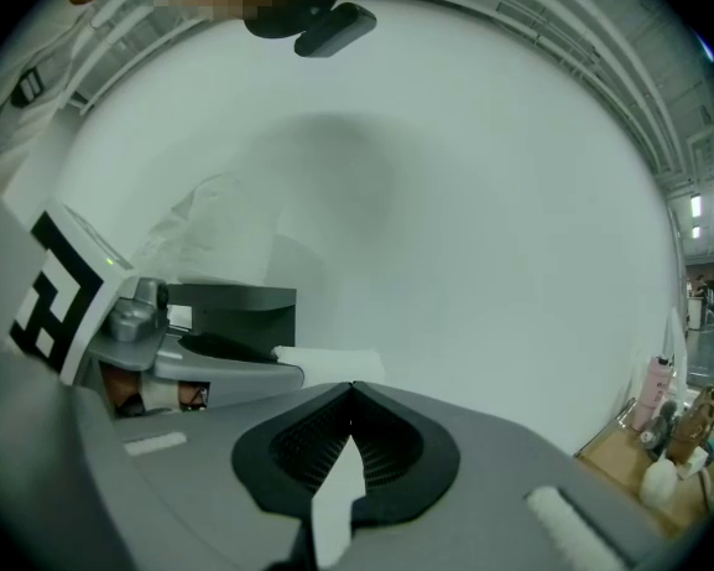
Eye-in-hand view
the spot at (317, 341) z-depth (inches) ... 9
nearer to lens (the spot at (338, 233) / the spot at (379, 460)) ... spot at (379, 460)
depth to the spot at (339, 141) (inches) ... 9
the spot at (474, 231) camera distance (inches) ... 9
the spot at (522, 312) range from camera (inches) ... 9
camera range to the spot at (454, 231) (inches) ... 9
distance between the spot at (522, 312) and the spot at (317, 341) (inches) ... 12
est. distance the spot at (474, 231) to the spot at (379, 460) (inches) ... 11
